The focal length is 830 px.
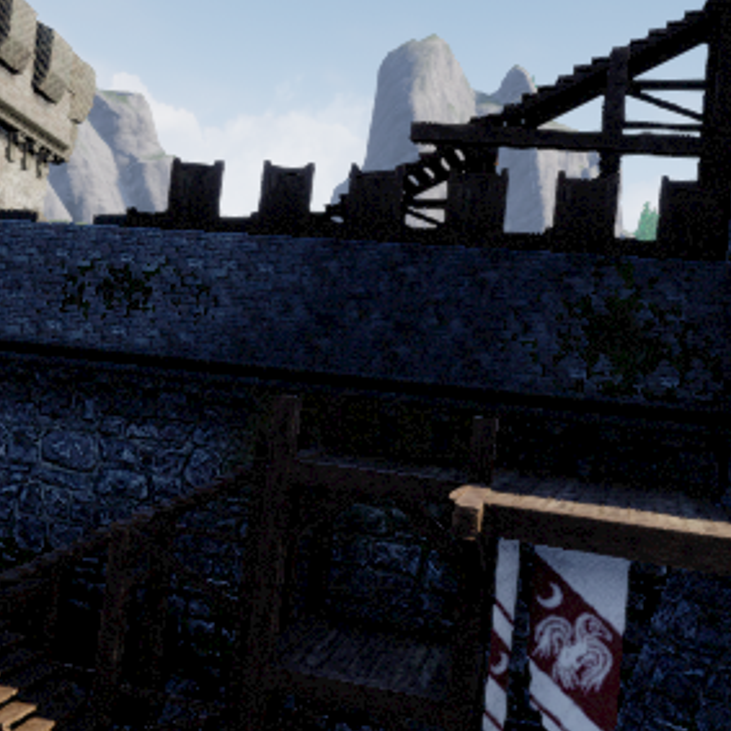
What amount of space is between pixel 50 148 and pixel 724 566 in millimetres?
22777

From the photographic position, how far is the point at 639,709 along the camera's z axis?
1181cm

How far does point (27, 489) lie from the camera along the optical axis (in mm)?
17524

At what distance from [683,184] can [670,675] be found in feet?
28.3

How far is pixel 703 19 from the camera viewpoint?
52.4ft

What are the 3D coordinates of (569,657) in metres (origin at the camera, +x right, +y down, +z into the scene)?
(2.44, 3.49, 10.26)

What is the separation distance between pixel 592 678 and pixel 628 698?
241 cm

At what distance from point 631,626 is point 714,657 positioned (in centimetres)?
363

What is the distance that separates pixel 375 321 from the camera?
1553cm

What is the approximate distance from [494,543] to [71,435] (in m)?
9.02

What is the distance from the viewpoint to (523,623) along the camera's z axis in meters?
15.3

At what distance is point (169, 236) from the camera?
1648 cm

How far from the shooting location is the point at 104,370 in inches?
661

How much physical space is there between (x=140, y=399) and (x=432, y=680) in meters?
8.12

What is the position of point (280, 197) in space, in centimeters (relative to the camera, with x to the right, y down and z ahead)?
(-181, -354, 1704)

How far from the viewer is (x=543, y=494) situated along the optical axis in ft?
38.7

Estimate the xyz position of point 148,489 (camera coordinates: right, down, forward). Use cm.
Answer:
(-448, 250, 1694)

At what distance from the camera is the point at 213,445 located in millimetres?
16676
